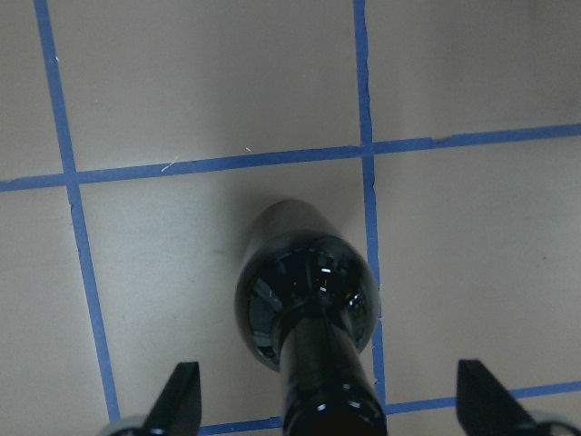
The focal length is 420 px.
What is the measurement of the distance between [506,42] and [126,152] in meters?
0.32

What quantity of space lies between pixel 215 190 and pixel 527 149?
262mm

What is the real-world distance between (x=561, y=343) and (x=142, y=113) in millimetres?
419

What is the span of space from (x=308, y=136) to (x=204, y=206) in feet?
0.34

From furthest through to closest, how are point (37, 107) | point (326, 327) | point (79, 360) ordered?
point (79, 360)
point (37, 107)
point (326, 327)

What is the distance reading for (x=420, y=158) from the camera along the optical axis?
0.35 m

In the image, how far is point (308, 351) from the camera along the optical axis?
5.68 inches

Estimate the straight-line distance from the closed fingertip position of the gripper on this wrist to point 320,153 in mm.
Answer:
215

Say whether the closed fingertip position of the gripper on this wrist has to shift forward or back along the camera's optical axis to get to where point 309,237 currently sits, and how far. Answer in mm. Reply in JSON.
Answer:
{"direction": "forward", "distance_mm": 47}

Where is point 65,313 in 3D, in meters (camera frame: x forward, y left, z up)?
(0.359, 0.194, -0.080)

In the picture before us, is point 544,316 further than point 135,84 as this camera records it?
Yes

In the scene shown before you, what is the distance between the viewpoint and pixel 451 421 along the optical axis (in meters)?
0.39

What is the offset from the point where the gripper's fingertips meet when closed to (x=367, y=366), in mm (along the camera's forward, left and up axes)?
(221, -55, -75)

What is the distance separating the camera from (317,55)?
33.1cm

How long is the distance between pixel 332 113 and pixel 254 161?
0.243 feet

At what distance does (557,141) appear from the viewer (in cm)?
35.1

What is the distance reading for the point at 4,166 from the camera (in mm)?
336

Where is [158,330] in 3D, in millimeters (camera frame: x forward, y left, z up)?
(366, 117, -96)

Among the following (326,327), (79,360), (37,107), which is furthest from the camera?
(79,360)

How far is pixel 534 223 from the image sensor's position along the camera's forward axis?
363 mm

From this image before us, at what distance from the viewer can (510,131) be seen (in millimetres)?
348

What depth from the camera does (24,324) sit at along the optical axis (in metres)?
0.36

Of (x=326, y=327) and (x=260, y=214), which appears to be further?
(x=260, y=214)

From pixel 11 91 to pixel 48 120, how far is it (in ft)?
0.11

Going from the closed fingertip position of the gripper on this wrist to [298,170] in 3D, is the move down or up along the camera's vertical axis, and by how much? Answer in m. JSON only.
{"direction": "up", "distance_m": 0.098}

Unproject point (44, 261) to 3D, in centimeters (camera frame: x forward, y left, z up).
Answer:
(35.1, 20.8, -3.5)

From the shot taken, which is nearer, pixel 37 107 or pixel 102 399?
pixel 37 107
